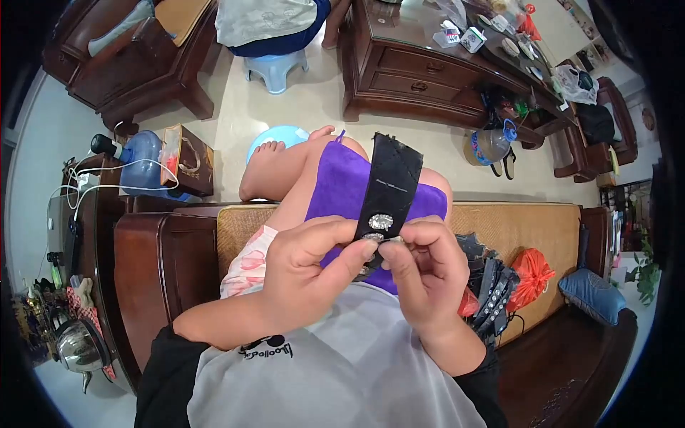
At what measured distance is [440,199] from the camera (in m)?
0.397

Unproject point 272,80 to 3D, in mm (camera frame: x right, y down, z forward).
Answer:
(-295, -652, 896)

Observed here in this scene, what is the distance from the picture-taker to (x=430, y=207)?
0.402m

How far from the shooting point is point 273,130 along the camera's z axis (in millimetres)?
733

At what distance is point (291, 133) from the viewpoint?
2.416 feet

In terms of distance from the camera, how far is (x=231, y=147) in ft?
3.082

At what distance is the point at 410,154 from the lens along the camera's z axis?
0.136 meters

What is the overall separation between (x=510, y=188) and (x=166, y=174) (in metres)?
1.791

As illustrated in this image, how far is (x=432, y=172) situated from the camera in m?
0.442

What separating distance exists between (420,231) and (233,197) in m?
0.960

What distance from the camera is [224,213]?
1.685 feet

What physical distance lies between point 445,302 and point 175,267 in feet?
1.352

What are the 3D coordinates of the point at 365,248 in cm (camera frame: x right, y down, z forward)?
(2.4, 2.6, 16.1)

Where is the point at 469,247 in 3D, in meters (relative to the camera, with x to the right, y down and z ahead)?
(0.393, 0.097, 0.539)

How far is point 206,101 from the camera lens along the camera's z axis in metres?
0.824

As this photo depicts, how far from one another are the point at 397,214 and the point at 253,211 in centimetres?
44.1

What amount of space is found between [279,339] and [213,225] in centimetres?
40.0

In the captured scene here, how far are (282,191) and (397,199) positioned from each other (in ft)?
1.164
